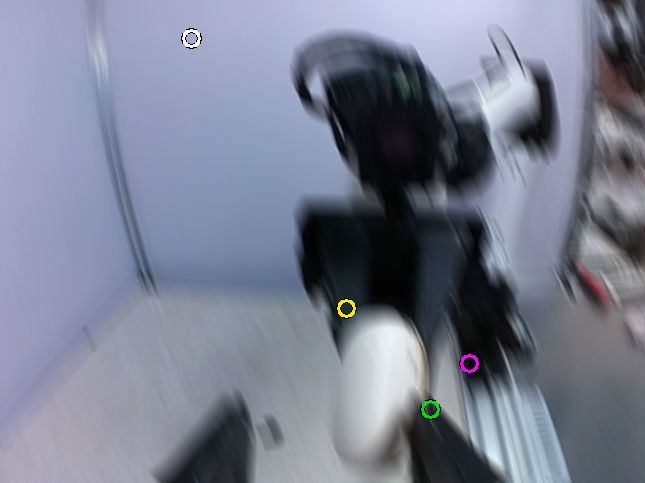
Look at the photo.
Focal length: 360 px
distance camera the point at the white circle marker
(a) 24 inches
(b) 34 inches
(a)
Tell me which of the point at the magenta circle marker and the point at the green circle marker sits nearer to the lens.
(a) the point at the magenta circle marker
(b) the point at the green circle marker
(b)
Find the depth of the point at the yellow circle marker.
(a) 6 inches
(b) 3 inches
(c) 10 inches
(a)
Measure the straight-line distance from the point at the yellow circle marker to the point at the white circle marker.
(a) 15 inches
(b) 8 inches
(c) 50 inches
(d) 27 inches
(d)
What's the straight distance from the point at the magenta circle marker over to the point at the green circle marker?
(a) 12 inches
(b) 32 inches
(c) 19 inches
(c)
